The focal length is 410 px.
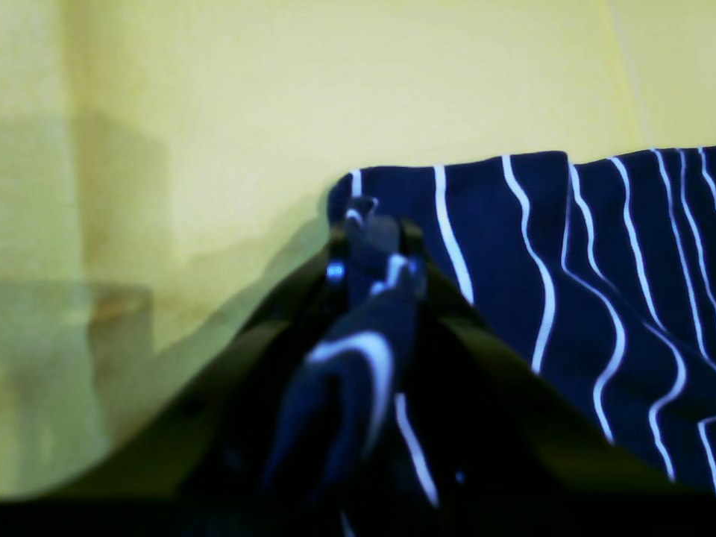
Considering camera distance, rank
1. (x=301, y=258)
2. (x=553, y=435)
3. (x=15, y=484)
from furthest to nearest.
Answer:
(x=301, y=258)
(x=15, y=484)
(x=553, y=435)

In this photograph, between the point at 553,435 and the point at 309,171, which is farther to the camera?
the point at 309,171

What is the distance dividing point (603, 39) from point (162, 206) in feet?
0.748

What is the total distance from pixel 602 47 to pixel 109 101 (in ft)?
0.740

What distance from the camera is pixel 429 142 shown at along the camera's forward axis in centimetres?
14.8

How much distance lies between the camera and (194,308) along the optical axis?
0.109 m

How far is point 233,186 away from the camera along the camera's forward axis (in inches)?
4.67

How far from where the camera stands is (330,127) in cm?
13.3

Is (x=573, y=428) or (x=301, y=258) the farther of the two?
(x=301, y=258)

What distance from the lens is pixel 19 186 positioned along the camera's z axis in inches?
3.79

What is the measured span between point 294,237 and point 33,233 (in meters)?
0.063

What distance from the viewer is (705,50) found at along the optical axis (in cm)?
26.1

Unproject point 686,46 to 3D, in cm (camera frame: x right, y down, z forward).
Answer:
(20.8, -14.1, 25.0)

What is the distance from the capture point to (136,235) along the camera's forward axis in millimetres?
107

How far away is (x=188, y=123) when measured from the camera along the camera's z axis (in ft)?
0.378

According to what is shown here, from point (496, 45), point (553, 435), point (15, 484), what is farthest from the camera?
point (496, 45)

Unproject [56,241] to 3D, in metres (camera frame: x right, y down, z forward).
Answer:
(-0.072, -0.007, 0.098)

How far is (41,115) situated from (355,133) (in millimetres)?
85

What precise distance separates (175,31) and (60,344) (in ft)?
0.290

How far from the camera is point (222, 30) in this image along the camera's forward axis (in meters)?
0.121

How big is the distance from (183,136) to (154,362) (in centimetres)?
6.1

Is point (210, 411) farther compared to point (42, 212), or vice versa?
point (42, 212)

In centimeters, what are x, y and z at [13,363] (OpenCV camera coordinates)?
(-7.7, 2.1, 9.2)
